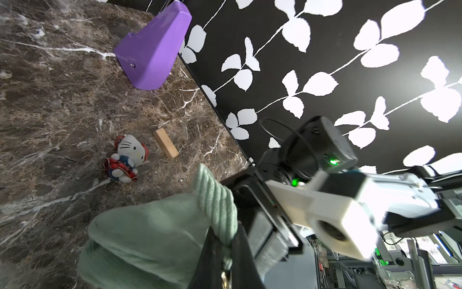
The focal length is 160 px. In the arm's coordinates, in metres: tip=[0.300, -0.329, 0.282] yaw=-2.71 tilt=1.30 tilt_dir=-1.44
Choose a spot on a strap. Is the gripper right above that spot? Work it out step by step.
Strap: pixel (217, 200)
Where the gripper would land: (92, 265)
Gap right in the image ≈ -0.020 m (measured parallel to the ground, though from here the point appears right of the landing spot)
Gap up in the image ≈ 0.008 m
Image right, in the arm's axes = (cos(yaw), sin(yaw)) = (cos(-2.71), sin(-2.71)) = (-0.908, -0.418)
Image up, in the arm's axes = (-sin(yaw), cos(yaw)) = (0.418, -0.908)
Move = gap right × image right + gap up × image up = -0.020 × (-0.908, -0.418) + 0.008 × (0.418, -0.908) = (0.022, 0.001) m
Target = tip + move = (0.300, -0.329) + (0.022, 0.001) = (0.322, -0.328) m
Length of the move = √(0.022² + 0.001²) = 0.022 m
Lined up (within 0.02 m)? 0.022 ≥ 0.02, so no
